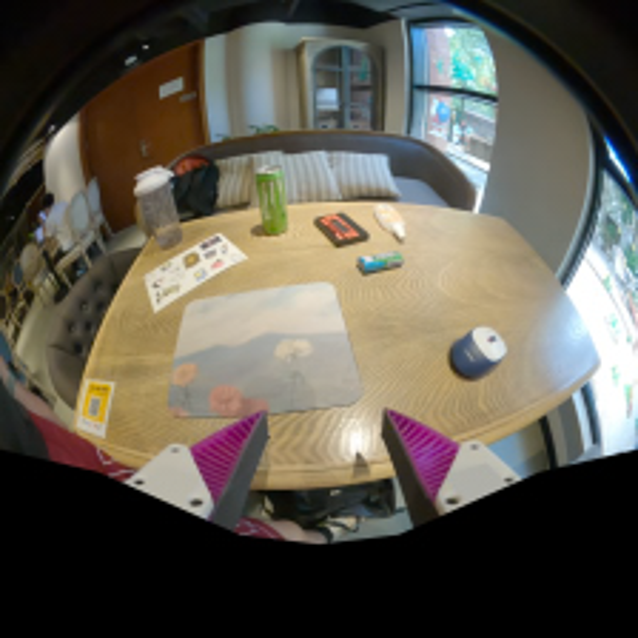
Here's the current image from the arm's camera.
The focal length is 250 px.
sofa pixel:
343,143
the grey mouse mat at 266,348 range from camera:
34 cm.
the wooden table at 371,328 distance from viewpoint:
36 cm.
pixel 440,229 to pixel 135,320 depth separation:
18 cm.
